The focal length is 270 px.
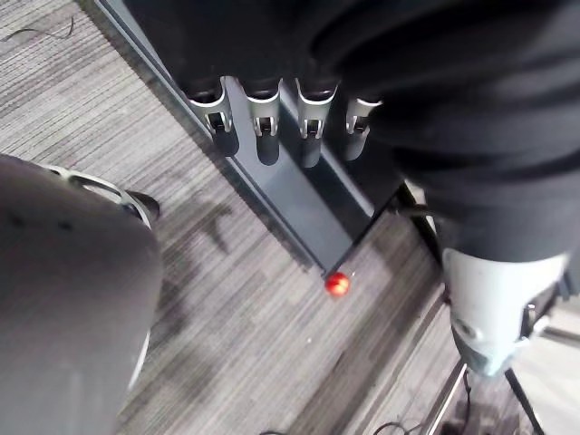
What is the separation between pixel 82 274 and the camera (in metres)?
0.112

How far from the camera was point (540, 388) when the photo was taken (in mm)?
949

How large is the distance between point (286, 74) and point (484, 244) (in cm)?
7.4

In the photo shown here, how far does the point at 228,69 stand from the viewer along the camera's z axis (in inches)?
3.19

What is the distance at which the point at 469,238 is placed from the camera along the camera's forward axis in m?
0.077

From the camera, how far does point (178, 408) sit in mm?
567

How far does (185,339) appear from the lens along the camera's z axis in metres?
0.572

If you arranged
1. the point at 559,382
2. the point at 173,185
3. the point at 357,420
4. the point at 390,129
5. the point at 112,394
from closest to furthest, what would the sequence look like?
the point at 390,129 < the point at 112,394 < the point at 173,185 < the point at 357,420 < the point at 559,382

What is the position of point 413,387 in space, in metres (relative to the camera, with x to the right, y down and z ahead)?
(0.353, 0.502, 0.861)

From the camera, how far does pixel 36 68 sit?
0.450m

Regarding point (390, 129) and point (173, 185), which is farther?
point (173, 185)

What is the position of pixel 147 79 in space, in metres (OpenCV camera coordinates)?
(-0.287, -0.274, 0.522)

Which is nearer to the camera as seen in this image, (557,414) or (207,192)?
(207,192)

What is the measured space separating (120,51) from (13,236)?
0.563 metres

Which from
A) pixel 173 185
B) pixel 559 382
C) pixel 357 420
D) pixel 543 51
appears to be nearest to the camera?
pixel 543 51

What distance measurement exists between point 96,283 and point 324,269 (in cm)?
47.6

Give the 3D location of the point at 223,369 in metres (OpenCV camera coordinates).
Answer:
(-0.166, 0.315, 0.606)

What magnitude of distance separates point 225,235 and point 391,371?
635 millimetres

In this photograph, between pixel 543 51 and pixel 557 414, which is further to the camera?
pixel 557 414

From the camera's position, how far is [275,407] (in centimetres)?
65.8

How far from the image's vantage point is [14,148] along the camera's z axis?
1.444 feet

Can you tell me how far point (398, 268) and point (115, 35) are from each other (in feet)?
2.805

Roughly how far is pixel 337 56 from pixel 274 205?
494 mm
